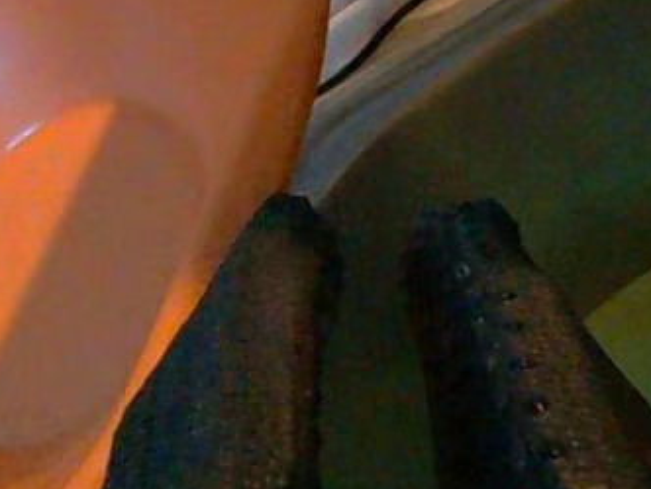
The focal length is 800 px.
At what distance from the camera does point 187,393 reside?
66 millimetres

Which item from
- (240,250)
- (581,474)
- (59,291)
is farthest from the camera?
(59,291)

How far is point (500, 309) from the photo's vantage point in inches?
2.87

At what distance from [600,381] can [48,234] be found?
0.163 meters

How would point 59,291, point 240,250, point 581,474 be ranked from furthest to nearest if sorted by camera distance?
1. point 59,291
2. point 240,250
3. point 581,474

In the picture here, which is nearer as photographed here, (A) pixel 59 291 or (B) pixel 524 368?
(B) pixel 524 368

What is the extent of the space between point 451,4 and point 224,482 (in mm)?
433

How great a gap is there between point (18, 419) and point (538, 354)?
145 millimetres

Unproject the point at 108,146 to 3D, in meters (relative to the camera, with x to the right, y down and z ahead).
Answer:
(-0.057, -0.026, 0.202)

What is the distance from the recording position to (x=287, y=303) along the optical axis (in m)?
0.076

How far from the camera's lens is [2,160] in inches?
8.71

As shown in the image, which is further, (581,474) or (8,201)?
(8,201)

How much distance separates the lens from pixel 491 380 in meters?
0.069

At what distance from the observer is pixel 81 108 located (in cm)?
21.1

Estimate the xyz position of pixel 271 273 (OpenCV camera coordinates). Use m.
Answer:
(-0.006, 0.003, 0.079)

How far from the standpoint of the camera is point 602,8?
0.356 meters

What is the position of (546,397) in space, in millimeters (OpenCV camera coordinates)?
(18, 12, 65)

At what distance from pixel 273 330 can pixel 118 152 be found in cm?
14.1

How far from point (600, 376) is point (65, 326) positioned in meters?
0.143

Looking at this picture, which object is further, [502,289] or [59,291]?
[59,291]

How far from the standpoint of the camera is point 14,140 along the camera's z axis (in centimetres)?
22.0

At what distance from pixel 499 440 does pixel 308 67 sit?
0.060 metres

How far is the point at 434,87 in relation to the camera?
391 mm
